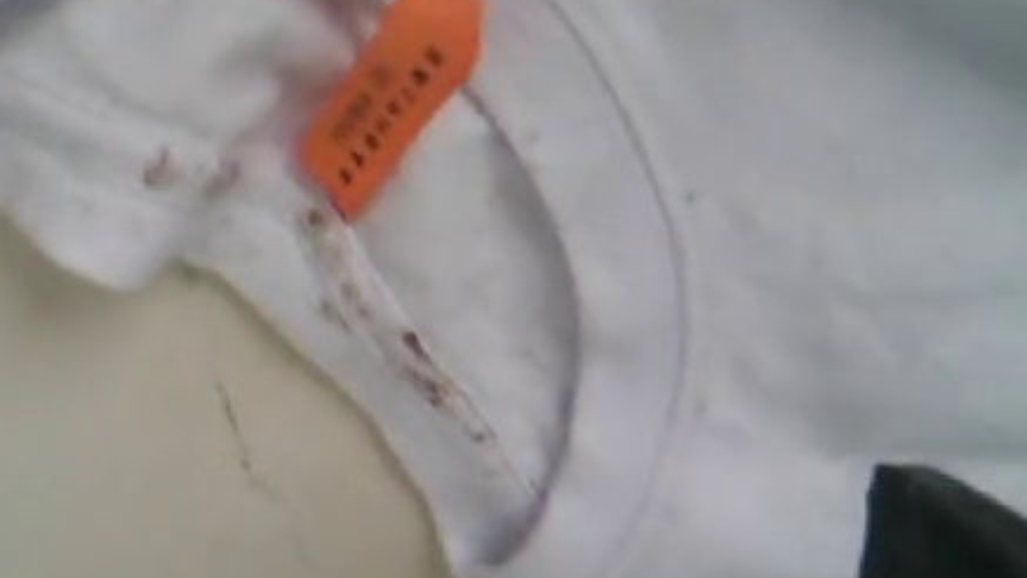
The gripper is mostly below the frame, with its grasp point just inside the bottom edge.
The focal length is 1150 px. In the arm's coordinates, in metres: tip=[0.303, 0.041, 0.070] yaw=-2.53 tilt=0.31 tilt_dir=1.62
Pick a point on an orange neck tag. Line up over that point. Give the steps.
Orange neck tag: pixel (395, 95)
Spot straight below the gripper: (489, 142)
Offset right in the image ≈ -0.014 m
Offset up in the image ≈ 0.009 m
Image right, in the arm's axes = (cos(yaw), sin(yaw)) = (cos(-2.53), sin(-2.53)) = (-0.819, -0.574)
Image up, in the arm's axes = (-sin(yaw), cos(yaw)) = (0.574, -0.819)
Move = offset right × image right + offset up × image up = -0.014 × (-0.819, -0.574) + 0.009 × (0.574, -0.819) = (0.017, 0.001) m
Goal = tip + move = (0.303, 0.041) + (0.017, 0.001) = (0.320, 0.042) m
Length of the move = √(0.017² + 0.001²) = 0.017 m
Lined up to begin with (within 0.02 m)? 0.017 < 0.02, so yes
